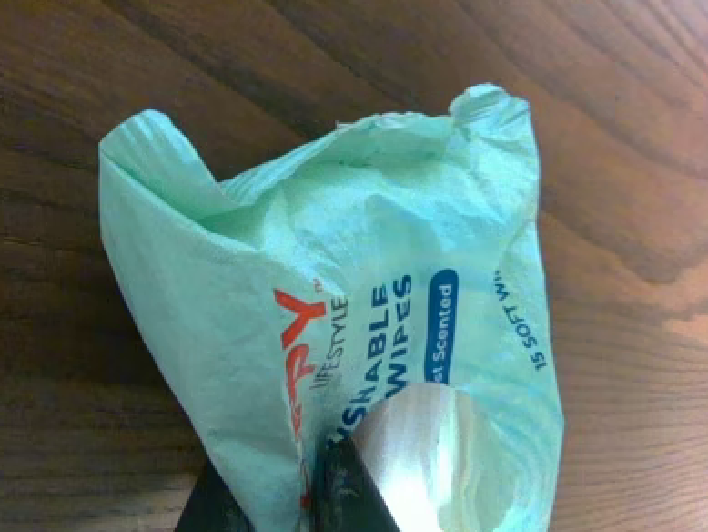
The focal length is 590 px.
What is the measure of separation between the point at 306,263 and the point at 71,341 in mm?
36

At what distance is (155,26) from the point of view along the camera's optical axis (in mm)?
81

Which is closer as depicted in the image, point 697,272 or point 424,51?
point 424,51

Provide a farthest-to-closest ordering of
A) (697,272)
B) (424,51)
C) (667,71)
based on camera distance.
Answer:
1. (697,272)
2. (667,71)
3. (424,51)

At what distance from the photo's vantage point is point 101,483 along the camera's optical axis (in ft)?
0.288

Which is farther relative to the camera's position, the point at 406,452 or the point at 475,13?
the point at 475,13

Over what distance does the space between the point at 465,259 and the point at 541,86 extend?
0.225ft

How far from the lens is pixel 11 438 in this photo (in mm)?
77

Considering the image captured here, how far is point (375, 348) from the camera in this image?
9.6cm

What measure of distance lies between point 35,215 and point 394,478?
73mm

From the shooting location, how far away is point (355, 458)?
0.085 metres

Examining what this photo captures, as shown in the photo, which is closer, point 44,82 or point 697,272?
point 44,82

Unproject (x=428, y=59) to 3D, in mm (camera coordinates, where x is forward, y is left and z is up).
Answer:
(122, -14, 41)

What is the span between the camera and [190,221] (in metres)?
0.071

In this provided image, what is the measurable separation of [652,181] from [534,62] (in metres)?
0.080

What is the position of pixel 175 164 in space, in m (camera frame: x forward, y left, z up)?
(0.075, 0.023, 0.013)

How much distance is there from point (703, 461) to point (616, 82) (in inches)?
8.18

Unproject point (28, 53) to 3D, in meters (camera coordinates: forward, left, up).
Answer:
(0.070, 0.042, 0.027)

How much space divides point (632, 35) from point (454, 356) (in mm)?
120

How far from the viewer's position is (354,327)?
0.298ft

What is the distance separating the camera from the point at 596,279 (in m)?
0.190

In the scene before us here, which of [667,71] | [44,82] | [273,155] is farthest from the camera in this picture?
[667,71]

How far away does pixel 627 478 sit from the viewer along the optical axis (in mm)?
240
